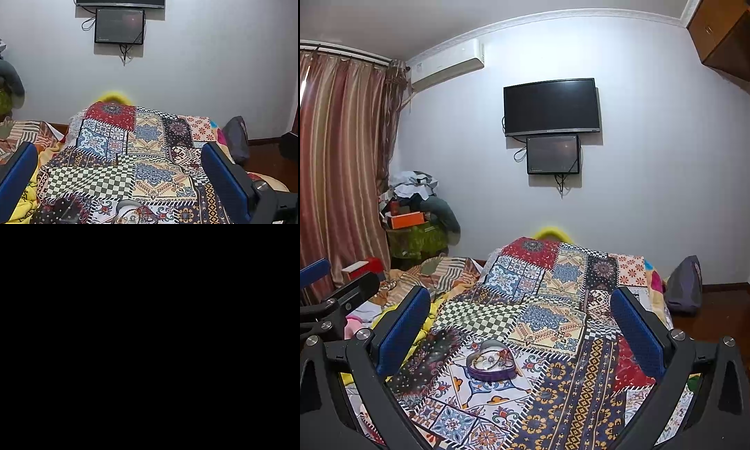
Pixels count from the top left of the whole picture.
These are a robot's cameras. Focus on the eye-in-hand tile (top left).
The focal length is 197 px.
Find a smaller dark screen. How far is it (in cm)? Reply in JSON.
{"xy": [119, 25], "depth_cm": 152.8}
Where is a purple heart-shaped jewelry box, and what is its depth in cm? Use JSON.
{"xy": [134, 218], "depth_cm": 35.3}
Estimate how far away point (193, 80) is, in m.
1.66
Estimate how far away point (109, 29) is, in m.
1.54
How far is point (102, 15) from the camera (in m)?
1.52
